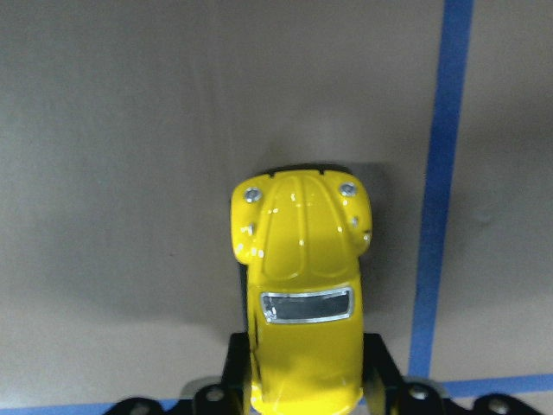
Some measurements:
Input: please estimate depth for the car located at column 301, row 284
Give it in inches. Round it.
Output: 5 in.
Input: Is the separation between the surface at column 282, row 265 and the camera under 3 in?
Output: No.
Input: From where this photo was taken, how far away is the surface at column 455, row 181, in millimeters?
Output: 152 mm.
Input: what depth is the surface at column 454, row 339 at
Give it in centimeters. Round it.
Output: 18 cm.
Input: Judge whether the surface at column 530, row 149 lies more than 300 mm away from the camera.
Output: No.
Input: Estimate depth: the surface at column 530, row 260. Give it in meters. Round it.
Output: 0.17 m.
